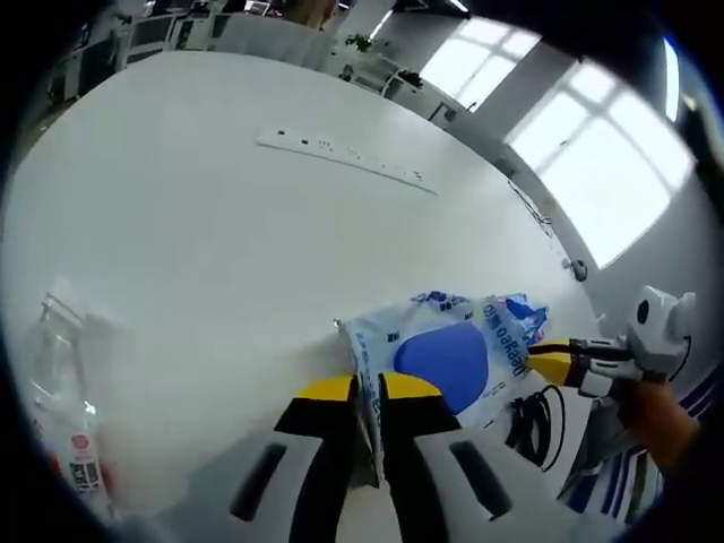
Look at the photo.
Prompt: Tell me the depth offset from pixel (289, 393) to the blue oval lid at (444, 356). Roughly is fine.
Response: ~5 centimeters

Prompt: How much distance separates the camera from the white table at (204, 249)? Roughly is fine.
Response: ~13 centimeters

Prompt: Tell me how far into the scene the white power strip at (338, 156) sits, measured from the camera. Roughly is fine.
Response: ~28 centimeters

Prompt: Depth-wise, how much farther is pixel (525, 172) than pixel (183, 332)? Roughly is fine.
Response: ~183 centimeters

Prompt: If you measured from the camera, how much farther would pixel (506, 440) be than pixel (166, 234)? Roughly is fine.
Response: ~5 centimeters

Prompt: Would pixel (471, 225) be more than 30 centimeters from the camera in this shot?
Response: Yes

